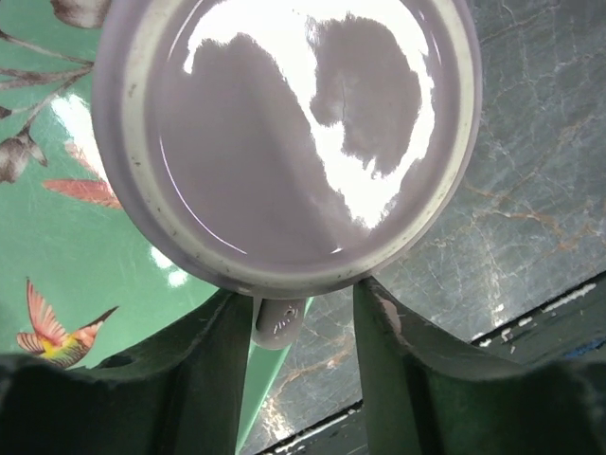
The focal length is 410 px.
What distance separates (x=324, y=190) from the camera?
0.345 ft

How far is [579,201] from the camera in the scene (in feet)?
0.859

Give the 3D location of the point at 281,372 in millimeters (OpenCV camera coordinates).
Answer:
(-13, 88, 248)

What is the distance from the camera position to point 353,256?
11.5cm

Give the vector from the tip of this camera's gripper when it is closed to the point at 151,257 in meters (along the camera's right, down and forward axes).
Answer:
(-0.070, -0.005, 0.043)

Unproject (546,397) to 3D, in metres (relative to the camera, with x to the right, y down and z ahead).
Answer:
(0.021, 0.014, 0.034)

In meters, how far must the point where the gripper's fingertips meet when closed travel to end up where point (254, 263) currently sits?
0.044

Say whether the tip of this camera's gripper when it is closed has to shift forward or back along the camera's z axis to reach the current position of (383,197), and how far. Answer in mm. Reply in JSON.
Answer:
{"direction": "back", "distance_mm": 39}

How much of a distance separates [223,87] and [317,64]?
0.86 inches

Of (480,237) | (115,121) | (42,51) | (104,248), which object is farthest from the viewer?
(480,237)

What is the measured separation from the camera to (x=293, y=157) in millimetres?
100

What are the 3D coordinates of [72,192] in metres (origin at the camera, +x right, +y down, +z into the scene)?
(-0.097, -0.014, 0.171)

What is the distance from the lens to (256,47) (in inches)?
3.50

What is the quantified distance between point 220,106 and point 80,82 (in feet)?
0.320

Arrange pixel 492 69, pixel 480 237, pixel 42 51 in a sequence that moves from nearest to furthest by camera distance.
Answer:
pixel 42 51 → pixel 492 69 → pixel 480 237

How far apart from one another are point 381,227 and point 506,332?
230 mm

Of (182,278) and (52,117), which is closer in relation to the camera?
(52,117)

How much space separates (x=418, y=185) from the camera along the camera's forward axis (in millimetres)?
111

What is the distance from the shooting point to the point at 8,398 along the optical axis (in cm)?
3.2

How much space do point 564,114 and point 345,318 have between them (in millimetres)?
173

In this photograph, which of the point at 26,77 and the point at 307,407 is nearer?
the point at 26,77

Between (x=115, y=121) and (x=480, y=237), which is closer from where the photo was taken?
(x=115, y=121)

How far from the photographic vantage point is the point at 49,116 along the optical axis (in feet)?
0.519

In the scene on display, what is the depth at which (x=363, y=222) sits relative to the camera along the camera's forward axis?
112 mm

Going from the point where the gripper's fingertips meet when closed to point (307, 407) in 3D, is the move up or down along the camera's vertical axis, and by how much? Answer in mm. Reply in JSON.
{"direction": "down", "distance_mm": 98}

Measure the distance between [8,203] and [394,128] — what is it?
0.157 meters

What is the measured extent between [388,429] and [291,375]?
0.181 metres
